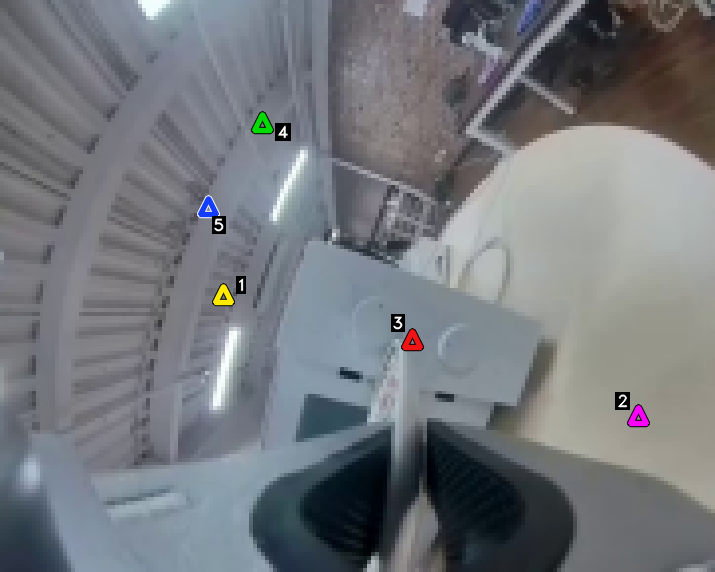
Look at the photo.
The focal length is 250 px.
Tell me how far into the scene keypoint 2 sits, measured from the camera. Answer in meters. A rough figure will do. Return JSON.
{"result_m": 0.1}
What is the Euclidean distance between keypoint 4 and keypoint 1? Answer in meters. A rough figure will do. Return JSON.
{"result_m": 2.4}
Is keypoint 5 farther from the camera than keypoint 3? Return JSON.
{"result": true}
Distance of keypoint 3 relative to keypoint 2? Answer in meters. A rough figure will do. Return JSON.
{"result_m": 0.2}
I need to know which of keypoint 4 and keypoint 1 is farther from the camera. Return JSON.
{"result": "keypoint 1"}
